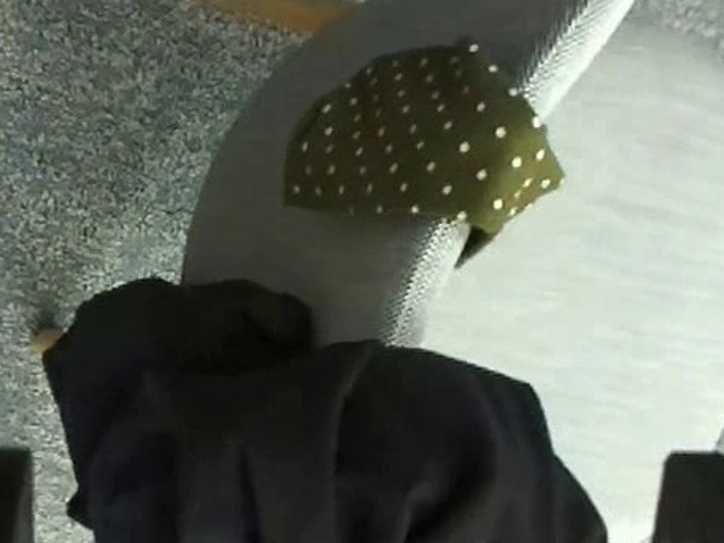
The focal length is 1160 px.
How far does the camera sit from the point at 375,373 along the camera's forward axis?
48.9 cm

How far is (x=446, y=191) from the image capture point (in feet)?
1.673

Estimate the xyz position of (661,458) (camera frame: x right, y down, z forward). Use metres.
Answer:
(0.242, 0.157, 1.030)

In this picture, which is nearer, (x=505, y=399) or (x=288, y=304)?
(x=505, y=399)

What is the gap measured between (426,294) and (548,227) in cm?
42.9

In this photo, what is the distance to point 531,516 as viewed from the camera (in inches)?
19.54

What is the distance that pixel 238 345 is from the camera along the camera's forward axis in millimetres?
566

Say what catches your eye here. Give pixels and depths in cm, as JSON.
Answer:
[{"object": "pale grey chair", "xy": [632, 196], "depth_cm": 96.0}, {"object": "crumpled black cloth", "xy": [332, 529], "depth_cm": 45.3}]

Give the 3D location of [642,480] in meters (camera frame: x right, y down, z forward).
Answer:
(0.228, 0.176, 1.029)

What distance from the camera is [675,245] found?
98.8 centimetres

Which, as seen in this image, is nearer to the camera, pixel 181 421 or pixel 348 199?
pixel 181 421

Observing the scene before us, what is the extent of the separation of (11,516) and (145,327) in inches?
19.80

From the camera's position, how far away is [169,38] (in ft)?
4.148

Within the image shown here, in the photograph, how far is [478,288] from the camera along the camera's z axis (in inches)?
36.21

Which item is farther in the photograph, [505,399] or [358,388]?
[505,399]

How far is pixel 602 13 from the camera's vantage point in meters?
0.550

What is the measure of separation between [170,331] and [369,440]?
0.547ft

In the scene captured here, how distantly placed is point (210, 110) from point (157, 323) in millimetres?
720
